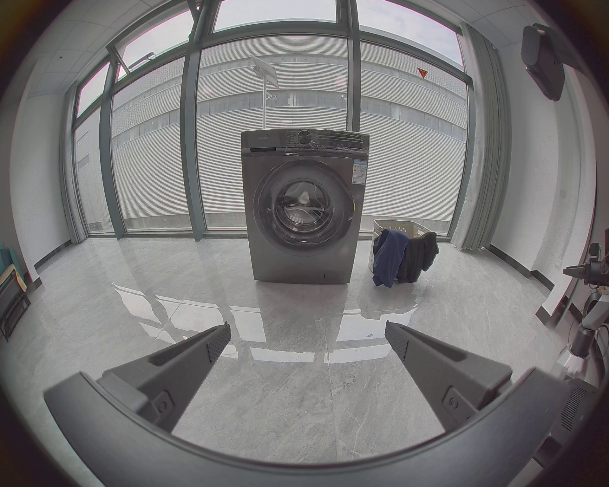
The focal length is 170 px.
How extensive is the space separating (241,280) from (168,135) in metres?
1.659

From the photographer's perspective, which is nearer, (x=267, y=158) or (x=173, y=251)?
(x=267, y=158)

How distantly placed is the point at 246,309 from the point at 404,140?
1.900 metres

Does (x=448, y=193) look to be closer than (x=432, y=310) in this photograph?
No

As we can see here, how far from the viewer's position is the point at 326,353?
59.2cm

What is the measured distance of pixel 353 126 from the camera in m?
1.119

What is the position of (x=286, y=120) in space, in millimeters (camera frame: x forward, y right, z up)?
(1205, -146, 1054)

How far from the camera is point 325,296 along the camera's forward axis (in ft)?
2.956

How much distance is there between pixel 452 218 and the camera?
63.35 inches

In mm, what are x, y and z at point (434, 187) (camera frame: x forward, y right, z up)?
(1466, 1435, 613)

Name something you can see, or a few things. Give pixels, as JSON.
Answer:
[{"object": "window", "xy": [272, 123]}]

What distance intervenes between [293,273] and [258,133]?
0.744 m

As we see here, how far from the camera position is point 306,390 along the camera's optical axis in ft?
1.486

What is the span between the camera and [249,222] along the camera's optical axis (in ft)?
2.694

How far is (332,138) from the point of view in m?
0.637

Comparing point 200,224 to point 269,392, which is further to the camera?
point 200,224

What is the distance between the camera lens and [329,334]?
677 millimetres

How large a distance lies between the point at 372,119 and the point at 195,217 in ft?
6.259
